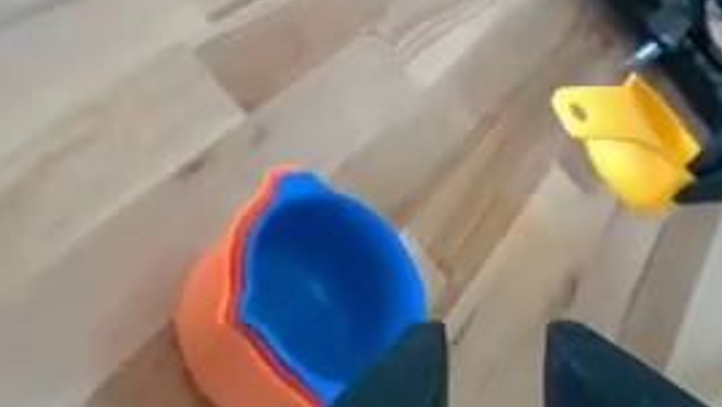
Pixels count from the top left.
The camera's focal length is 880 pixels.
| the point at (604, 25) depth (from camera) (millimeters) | 660 |
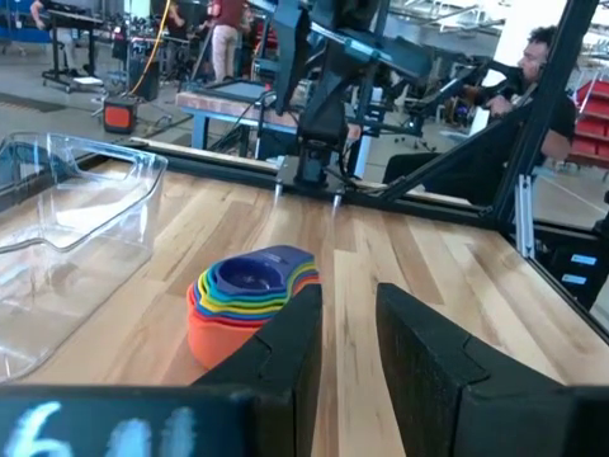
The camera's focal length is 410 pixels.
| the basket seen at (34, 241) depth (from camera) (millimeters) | 248 |
